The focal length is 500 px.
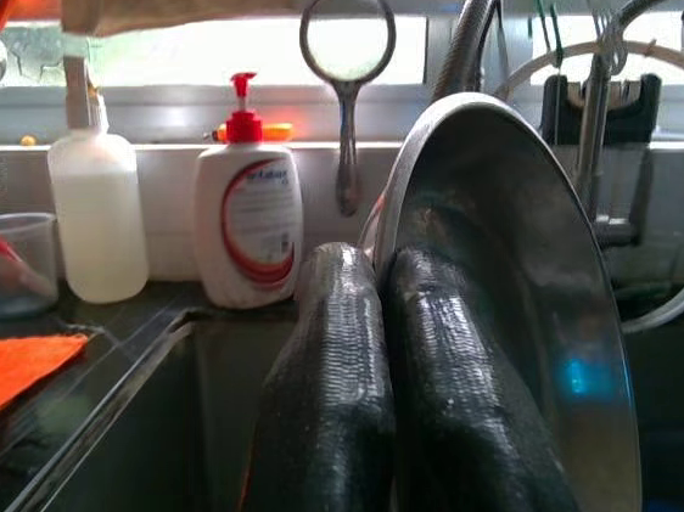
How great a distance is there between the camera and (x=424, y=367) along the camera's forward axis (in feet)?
0.216

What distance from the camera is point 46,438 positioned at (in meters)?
0.261

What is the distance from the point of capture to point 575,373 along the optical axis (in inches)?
8.78

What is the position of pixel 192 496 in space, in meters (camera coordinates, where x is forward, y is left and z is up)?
(0.407, 0.125, -0.201)

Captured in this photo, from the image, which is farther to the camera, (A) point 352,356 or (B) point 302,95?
(B) point 302,95

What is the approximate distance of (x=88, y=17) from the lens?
1.335 ft

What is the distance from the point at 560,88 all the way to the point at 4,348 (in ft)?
1.589

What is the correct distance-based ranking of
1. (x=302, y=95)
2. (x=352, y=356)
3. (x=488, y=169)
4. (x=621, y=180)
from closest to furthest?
(x=352, y=356), (x=488, y=169), (x=621, y=180), (x=302, y=95)

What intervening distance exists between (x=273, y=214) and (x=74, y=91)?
187mm

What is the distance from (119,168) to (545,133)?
1.241 ft

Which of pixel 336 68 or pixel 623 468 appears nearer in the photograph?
pixel 623 468

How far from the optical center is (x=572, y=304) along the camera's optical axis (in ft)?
0.745

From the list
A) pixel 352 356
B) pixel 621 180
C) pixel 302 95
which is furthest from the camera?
pixel 302 95

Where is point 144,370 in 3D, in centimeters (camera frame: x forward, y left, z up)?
(33.3, 13.6, -7.8)

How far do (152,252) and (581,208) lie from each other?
38.7 centimetres

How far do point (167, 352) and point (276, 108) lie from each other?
0.911ft

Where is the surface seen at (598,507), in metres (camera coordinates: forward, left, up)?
(0.198, -0.104, -0.103)

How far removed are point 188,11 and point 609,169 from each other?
390mm

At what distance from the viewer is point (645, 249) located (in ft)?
1.371

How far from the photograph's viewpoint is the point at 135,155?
17.70 inches

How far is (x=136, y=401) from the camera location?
12.13 inches

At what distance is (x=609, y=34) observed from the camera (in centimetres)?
34.9

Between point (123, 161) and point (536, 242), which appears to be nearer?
point (536, 242)
